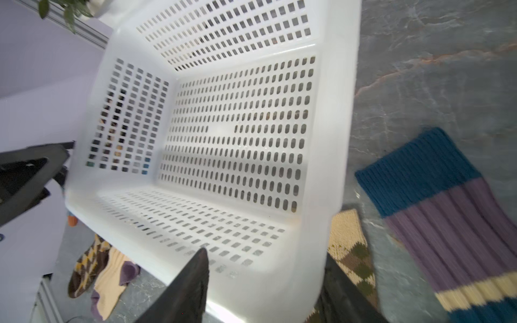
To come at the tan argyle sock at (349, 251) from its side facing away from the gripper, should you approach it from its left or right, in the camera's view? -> right
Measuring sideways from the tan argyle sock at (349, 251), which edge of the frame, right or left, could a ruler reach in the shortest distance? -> right
